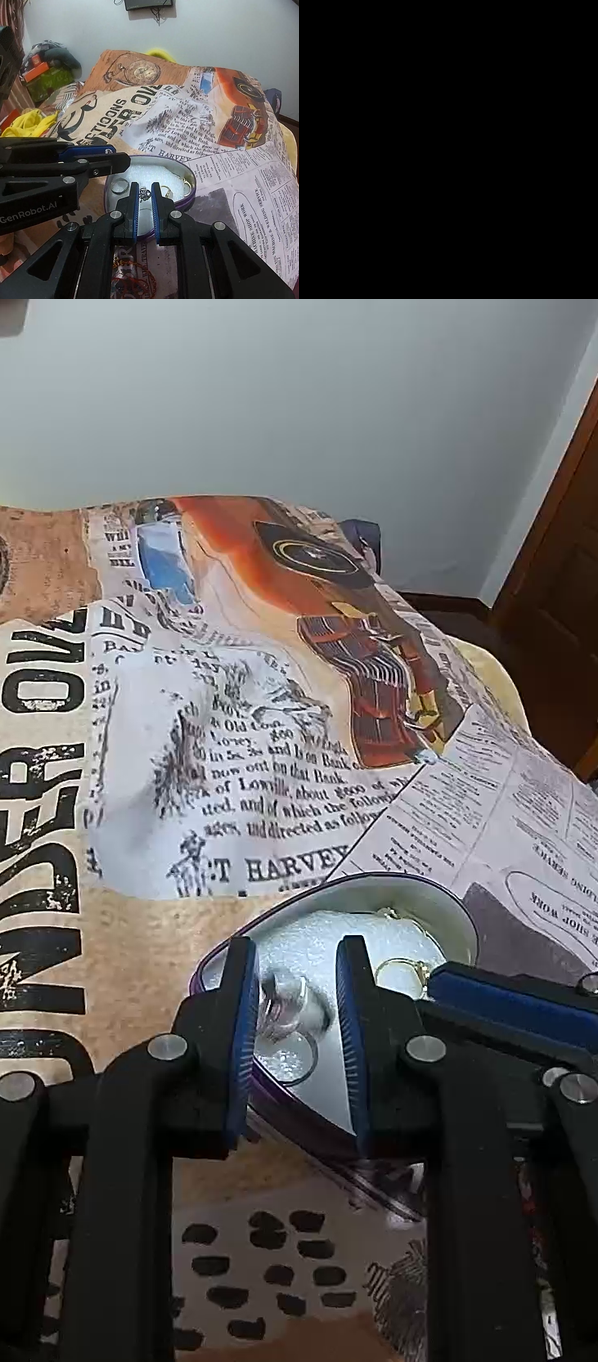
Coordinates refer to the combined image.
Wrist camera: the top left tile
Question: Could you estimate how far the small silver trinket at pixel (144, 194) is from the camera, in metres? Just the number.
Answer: 0.149

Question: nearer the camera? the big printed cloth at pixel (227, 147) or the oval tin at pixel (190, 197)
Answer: oval tin

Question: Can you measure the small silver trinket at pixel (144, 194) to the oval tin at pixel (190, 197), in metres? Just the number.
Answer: 0.049

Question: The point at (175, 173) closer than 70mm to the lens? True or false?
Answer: false

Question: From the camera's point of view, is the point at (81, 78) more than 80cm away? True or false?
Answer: true

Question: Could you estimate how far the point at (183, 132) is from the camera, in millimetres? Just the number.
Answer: 223

